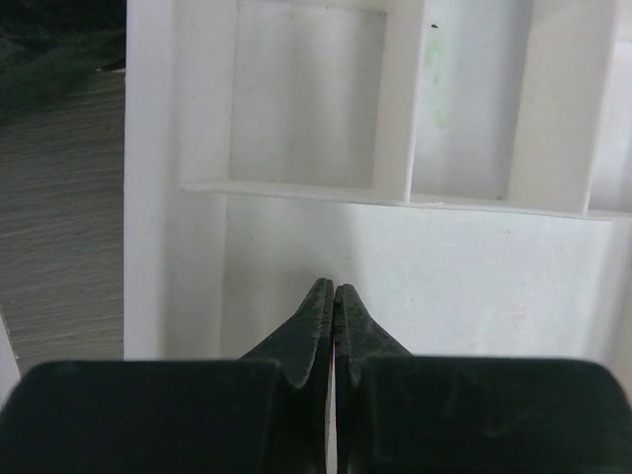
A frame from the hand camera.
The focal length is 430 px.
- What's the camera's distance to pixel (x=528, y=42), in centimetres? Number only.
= 14.7
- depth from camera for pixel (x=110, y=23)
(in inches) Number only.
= 9.4
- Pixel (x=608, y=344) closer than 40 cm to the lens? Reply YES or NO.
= YES
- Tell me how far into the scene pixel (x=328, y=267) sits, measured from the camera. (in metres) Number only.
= 0.152
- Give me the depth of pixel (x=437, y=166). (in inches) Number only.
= 5.9
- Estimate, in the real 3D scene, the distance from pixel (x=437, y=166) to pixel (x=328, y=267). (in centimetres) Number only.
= 5.3
